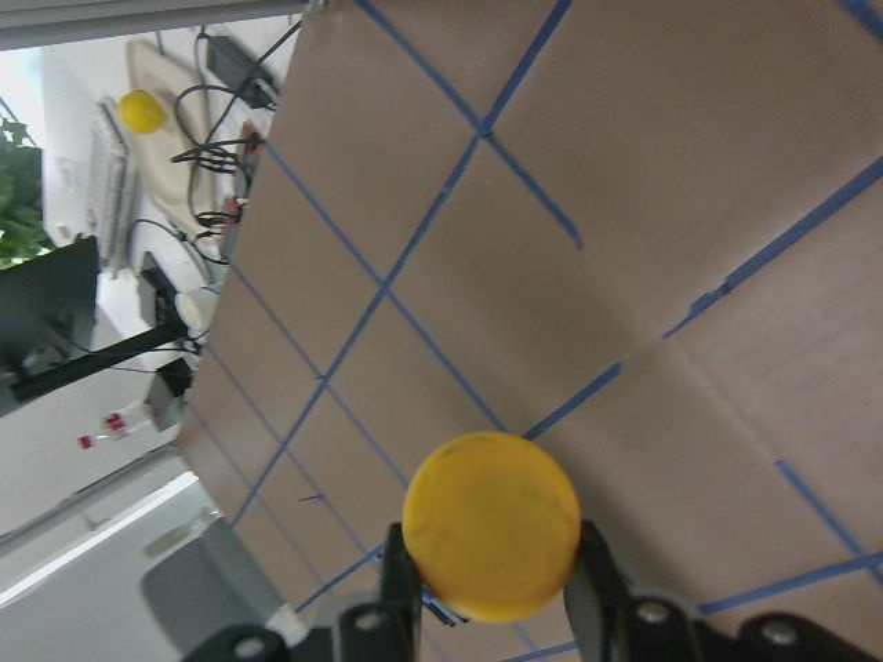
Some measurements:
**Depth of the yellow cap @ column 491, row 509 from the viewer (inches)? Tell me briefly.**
Along the camera's viewing axis, the yellow cap @ column 491, row 509 is 5.7 inches out.

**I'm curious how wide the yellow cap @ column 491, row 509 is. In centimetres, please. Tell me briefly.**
The true width of the yellow cap @ column 491, row 509 is 4.1 centimetres.

